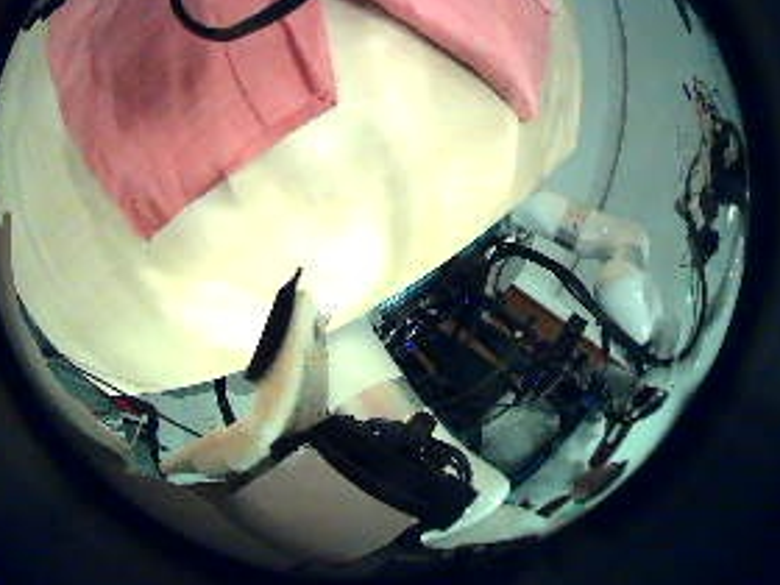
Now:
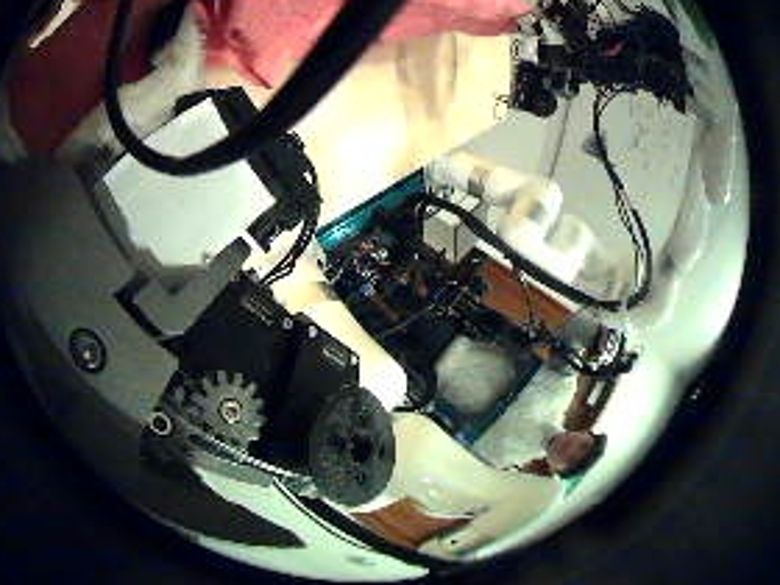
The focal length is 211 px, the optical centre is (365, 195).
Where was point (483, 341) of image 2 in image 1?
[529, 399]
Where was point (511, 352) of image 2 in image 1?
[556, 406]
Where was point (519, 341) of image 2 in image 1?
[566, 394]
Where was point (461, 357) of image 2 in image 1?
[506, 417]
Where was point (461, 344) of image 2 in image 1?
[510, 401]
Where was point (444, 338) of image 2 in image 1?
[492, 395]
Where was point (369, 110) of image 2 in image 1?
[480, 132]
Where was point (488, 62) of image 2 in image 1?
[569, 84]
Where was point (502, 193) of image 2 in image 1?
[597, 244]
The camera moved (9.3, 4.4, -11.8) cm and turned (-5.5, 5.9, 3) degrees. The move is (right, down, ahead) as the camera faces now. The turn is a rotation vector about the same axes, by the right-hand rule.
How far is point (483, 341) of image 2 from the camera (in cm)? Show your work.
In image 1: (529, 399)
Lens distortion: too large to triangulate
Depth ≈ 54.5 cm
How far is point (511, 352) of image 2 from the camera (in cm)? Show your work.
In image 1: (556, 406)
Lens distortion: too large to triangulate
Depth ≈ 47.8 cm
